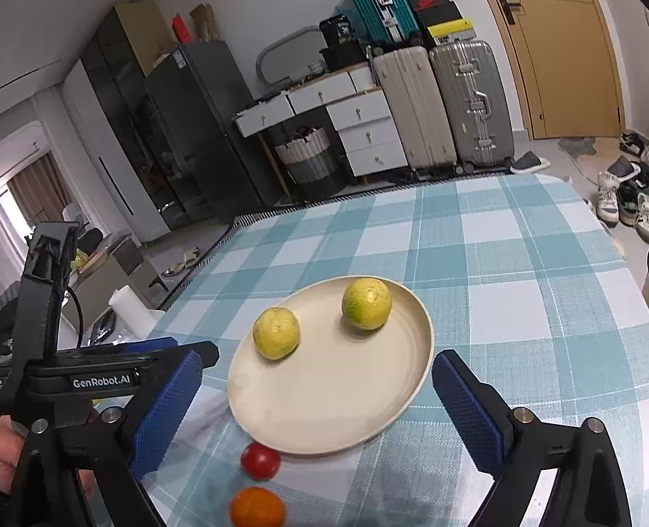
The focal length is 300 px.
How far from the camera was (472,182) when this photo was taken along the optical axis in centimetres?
46.2

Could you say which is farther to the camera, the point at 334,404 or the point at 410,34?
the point at 410,34

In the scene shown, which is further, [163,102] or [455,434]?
[163,102]

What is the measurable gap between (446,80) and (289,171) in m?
1.206

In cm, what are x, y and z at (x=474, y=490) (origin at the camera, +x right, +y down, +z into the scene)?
(10.3, 15.1, 13.3)

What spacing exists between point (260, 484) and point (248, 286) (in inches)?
12.52

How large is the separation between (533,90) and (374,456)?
243.2 centimetres

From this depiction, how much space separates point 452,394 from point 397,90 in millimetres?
1699

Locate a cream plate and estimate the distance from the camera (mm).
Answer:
(352, 402), 232 mm

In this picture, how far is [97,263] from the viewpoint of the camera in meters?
1.056

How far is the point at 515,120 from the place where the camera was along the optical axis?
163.4 cm

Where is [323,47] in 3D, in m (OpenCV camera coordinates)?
(0.002, -1.523, 1.660)

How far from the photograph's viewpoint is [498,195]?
402 millimetres

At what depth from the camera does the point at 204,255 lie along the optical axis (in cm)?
203.4

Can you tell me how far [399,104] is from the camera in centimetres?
146.1

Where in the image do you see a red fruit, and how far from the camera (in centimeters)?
(260, 461), 18.9 centimeters

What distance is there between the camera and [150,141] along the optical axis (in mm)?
2235

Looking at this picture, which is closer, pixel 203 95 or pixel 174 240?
pixel 203 95

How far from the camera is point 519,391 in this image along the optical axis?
0.580 feet
